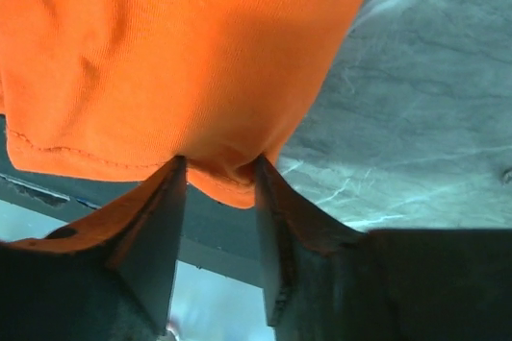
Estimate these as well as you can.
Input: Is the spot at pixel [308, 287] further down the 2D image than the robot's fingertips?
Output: yes
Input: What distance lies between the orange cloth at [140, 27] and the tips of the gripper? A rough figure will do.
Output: about 6cm
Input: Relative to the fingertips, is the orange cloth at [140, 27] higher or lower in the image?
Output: higher
